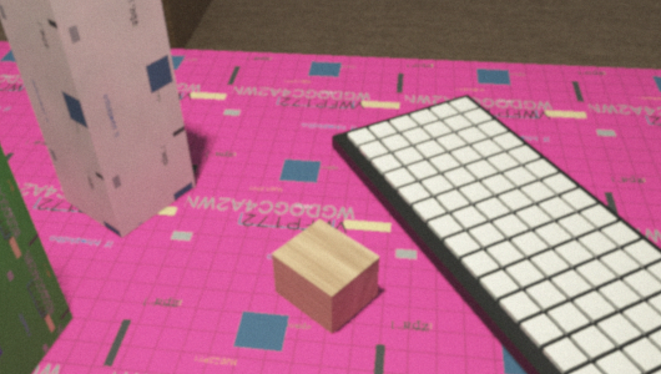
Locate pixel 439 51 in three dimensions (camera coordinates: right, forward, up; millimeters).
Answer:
(395, 2439, 492)

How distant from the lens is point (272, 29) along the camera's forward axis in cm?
259.4

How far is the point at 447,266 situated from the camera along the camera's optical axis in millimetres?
416

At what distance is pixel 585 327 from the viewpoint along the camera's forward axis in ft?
1.237

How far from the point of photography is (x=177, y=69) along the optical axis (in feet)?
2.076

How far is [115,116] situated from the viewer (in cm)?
40.7

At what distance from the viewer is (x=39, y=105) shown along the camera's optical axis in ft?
1.387

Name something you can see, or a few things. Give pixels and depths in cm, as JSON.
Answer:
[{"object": "block", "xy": [326, 274], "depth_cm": 38.1}, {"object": "keyboard", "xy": [603, 317], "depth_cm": 38.1}]

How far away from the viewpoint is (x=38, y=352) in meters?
0.371

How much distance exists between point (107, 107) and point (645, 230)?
36.4cm

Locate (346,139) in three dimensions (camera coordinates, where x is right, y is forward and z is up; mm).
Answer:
(12, 518, 37)

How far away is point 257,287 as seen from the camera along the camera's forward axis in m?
0.419
